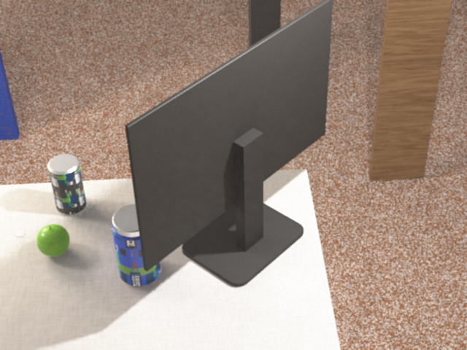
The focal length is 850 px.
pixel [171, 64] z-depth = 3.7 m.
depth of the jar @ [130, 249] = 1.6 m.
depth reading for pixel [43, 161] = 3.2 m.
depth difference (pixel [462, 155] farther than pixel [41, 249]) = 1.4 m.
